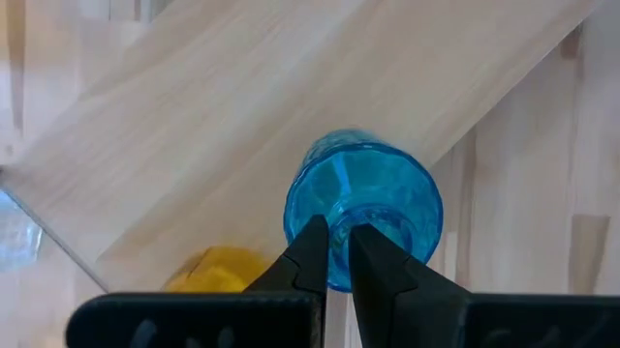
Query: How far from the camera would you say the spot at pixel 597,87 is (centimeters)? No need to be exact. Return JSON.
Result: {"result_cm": 25}
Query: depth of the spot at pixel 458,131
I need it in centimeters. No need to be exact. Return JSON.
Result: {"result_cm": 21}
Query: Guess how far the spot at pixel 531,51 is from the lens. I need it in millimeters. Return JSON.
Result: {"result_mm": 209}
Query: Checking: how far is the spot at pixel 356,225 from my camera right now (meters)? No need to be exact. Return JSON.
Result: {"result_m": 0.10}
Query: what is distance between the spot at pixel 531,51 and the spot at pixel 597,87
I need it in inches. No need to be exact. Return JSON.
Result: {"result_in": 4}
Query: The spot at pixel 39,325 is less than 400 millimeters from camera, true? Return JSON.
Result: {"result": true}
